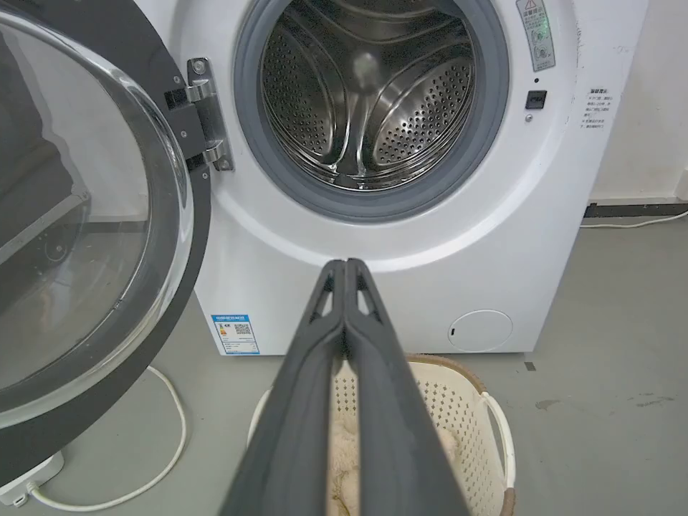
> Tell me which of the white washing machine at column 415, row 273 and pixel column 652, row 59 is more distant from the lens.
pixel column 652, row 59
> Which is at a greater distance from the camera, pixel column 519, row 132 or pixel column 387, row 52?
pixel column 387, row 52
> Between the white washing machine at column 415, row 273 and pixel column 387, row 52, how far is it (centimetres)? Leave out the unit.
46.8
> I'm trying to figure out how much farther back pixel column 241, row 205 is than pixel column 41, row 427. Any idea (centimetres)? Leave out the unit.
20.0
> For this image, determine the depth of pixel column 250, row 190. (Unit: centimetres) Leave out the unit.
50.6
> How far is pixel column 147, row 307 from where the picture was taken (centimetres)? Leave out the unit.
33.0
